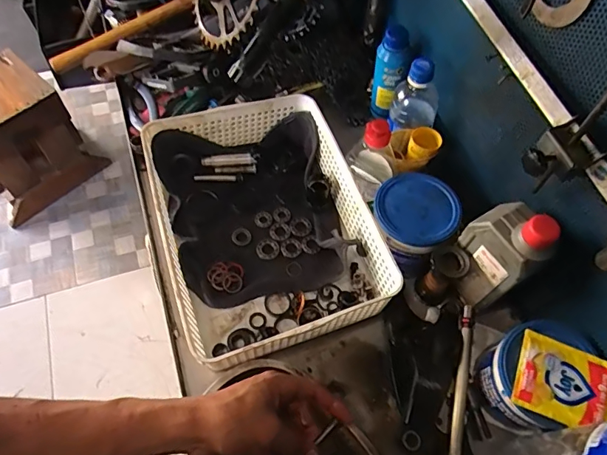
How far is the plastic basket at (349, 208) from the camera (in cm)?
59.2
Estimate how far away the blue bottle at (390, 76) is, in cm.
68.1
